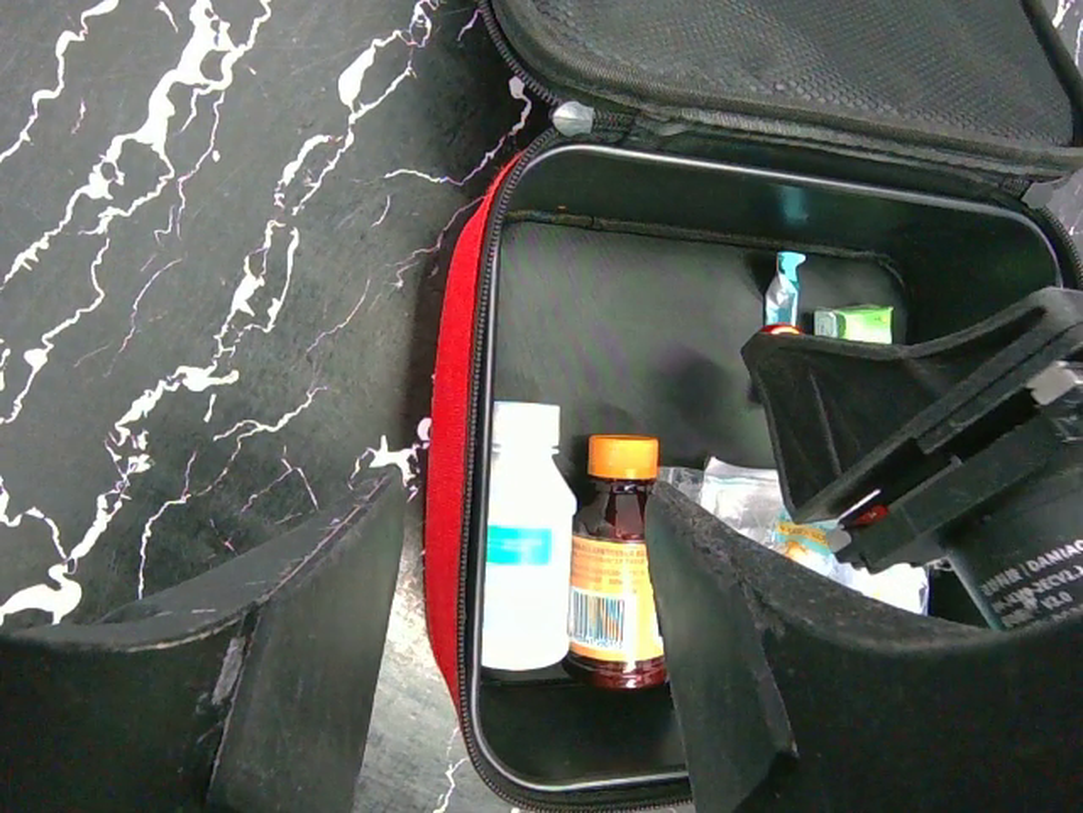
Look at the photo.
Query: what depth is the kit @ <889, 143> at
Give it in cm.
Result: Roughly 23.0cm from the viewpoint.
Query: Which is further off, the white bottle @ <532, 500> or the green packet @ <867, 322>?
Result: The green packet is deeper.
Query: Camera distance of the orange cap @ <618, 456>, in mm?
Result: The orange cap @ <618, 456> sits about 266mm away.
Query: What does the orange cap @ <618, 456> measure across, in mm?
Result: About 17mm.
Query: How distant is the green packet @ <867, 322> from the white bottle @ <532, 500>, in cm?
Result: Around 18.2cm.
